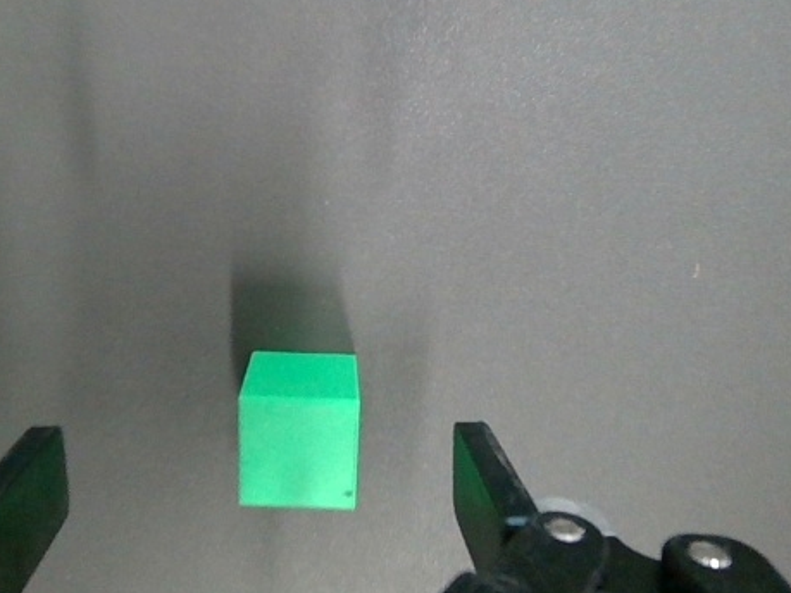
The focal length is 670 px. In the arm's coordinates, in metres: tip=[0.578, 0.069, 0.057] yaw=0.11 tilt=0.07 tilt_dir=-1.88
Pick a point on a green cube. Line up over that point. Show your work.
Green cube: at (298, 431)
Where the gripper would land: (271, 414)
Offset right in the image ≈ 0.009 m
Offset up in the image ≈ -0.005 m
Image right, in the arm's axes = (cos(yaw), sin(yaw)) = (cos(0.11), sin(0.11)) = (0.994, 0.110)
Image up, in the arm's axes = (-sin(yaw), cos(yaw)) = (-0.110, 0.994)
Move = offset right × image right + offset up × image up = 0.009 × (0.994, 0.110) + (-0.005) × (-0.110, 0.994) = (0.009, -0.004) m
Target = tip + move = (0.578, 0.069) + (0.009, -0.004) = (0.587, 0.065) m
Distance to move = √(0.009² + (-0.004)²) = 0.010 m
Lined up already (within 0.02 m)? 0.010 < 0.02, so yes
